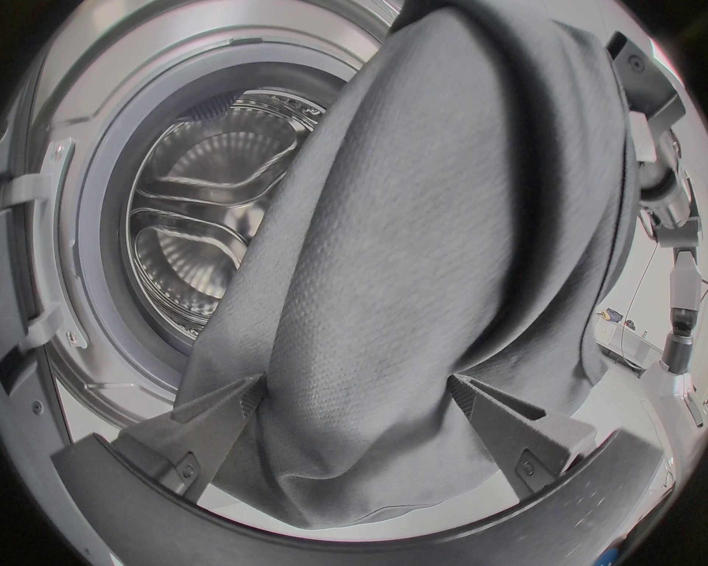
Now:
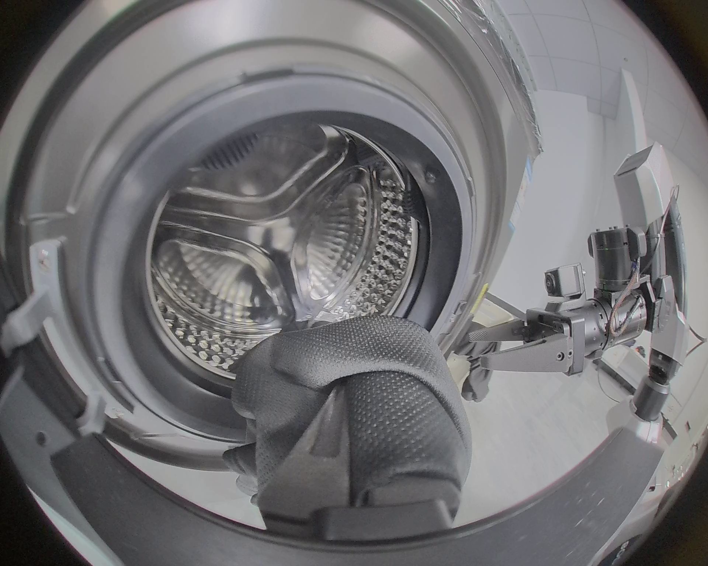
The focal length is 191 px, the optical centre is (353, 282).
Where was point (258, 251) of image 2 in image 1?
[234, 236]
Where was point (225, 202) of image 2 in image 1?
[203, 189]
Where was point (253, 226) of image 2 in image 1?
[230, 211]
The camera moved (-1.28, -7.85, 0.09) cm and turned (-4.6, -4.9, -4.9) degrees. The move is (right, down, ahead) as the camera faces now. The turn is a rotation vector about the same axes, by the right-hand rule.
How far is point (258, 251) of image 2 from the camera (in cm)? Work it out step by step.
Same point in image 1: (234, 236)
Lens distortion: too large to triangulate
Depth ~ 35.0 cm
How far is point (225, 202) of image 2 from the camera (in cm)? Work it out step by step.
Same point in image 1: (203, 189)
Lens distortion: too large to triangulate
Depth ~ 28.6 cm
